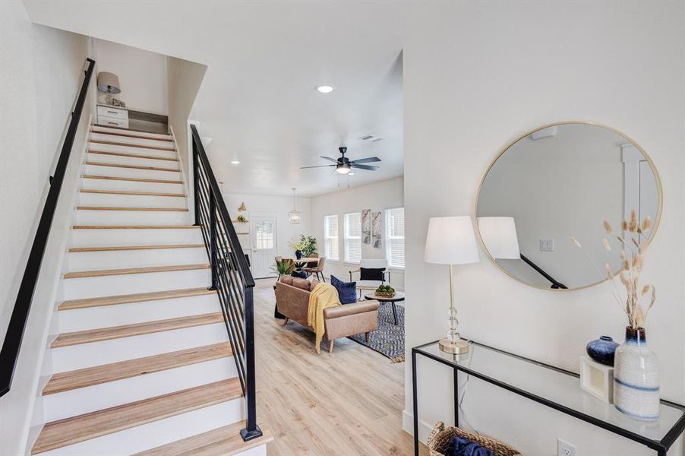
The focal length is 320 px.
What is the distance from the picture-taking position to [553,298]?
1.54 m

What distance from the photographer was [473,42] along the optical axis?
1855 millimetres

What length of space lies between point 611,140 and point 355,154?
4.25 meters

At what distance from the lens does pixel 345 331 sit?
4020 mm

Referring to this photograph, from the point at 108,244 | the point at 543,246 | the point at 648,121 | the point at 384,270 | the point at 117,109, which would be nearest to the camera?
the point at 648,121

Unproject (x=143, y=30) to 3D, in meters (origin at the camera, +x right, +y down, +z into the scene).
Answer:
(-1.30, -1.29, 2.12)

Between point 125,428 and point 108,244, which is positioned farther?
point 108,244

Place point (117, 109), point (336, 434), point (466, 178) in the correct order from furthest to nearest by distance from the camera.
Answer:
1. point (117, 109)
2. point (336, 434)
3. point (466, 178)

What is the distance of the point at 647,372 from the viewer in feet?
3.59

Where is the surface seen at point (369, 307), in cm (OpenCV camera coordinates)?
(35, 103, 419)

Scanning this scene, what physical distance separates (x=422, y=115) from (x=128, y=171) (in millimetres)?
3402

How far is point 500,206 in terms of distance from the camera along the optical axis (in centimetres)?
176

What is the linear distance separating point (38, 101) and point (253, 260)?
8.23 metres

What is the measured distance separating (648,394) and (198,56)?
311cm

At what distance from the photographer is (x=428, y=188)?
2.13m

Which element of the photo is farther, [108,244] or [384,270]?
[384,270]

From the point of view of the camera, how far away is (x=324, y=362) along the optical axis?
11.9 ft

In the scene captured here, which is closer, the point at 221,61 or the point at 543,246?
the point at 543,246

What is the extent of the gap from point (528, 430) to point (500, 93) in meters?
1.75

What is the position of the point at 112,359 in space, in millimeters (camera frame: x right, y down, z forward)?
(-1437, 824, 2023)

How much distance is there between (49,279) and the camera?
1.96m

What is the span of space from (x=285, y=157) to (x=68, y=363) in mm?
4148

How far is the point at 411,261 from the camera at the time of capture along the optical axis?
7.41 feet
